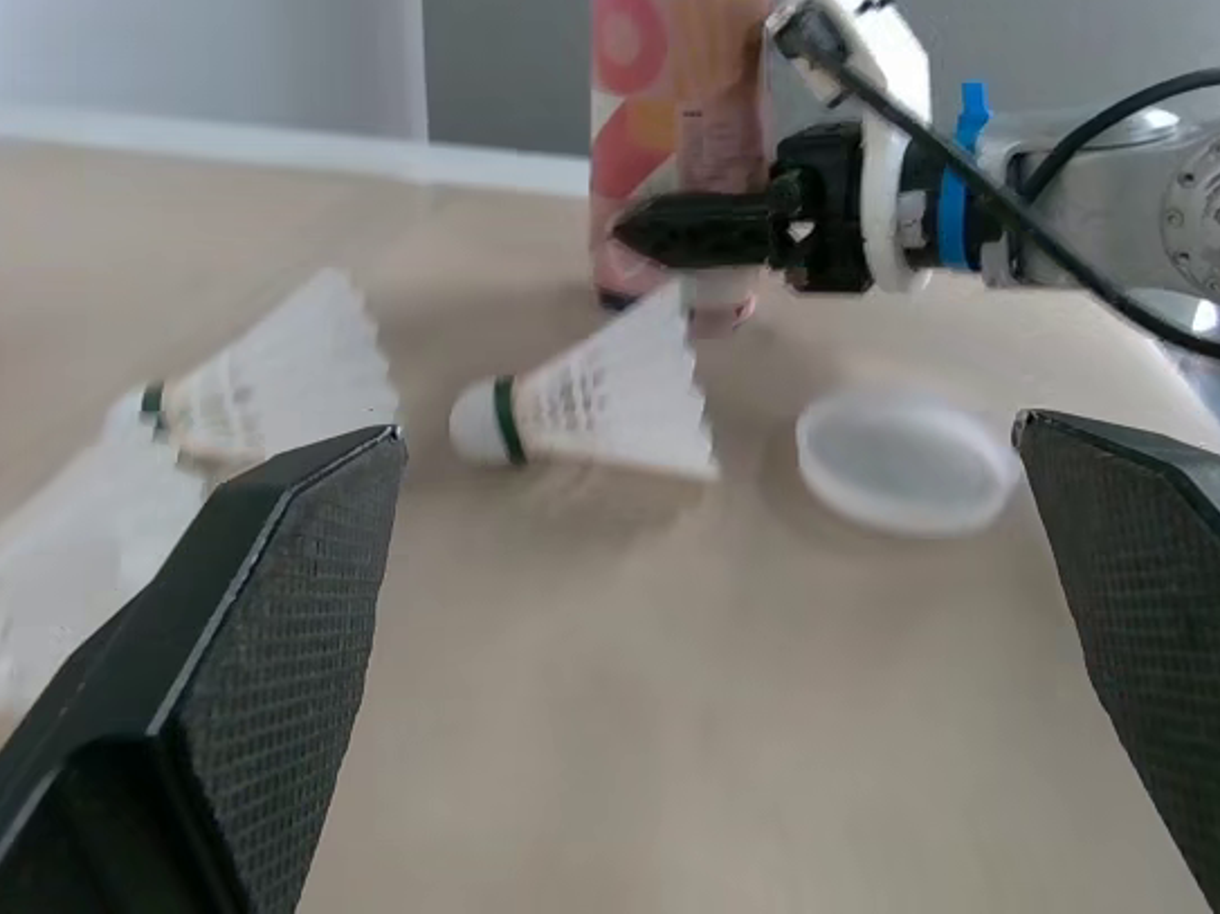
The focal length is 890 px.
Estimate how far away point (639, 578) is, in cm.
23.9
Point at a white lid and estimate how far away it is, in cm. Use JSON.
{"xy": [902, 463], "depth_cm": 28.7}
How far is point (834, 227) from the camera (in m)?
0.335
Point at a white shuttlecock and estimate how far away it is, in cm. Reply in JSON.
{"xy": [618, 398], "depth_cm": 27.3}
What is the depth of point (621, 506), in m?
0.267
